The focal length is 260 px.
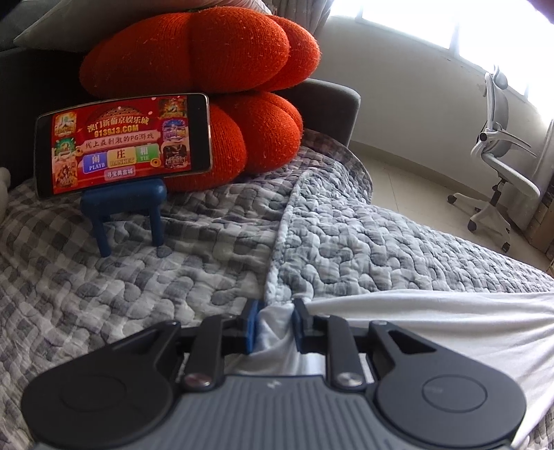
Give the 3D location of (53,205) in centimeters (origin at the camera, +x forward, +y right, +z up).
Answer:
(21.2, -24.7, 4.3)

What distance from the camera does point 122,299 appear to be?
166mm

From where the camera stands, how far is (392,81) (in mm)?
1435

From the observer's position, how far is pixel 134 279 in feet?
0.599

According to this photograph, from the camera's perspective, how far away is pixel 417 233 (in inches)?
10.22

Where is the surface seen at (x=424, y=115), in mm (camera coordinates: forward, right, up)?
(1489, 1114, 943)

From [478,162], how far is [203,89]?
5.183 feet

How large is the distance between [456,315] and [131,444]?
8.94 inches

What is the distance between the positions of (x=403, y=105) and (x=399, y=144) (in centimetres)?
31.3

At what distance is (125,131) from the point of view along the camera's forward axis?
175mm

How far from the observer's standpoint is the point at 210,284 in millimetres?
189

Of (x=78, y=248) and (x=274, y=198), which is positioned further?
(x=274, y=198)

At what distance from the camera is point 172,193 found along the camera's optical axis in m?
0.265

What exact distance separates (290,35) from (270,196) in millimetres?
216

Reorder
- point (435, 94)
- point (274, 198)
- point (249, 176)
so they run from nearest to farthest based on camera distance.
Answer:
point (274, 198) < point (249, 176) < point (435, 94)

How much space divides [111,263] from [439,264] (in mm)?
311

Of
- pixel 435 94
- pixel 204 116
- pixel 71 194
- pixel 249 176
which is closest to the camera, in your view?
pixel 71 194

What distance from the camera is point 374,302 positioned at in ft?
0.537

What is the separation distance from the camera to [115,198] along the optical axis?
171 millimetres

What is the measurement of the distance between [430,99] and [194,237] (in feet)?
6.525

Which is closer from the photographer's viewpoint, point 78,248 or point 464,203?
point 78,248

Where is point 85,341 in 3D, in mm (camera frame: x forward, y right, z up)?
(135, -128, -67)

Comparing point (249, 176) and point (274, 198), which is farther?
point (249, 176)
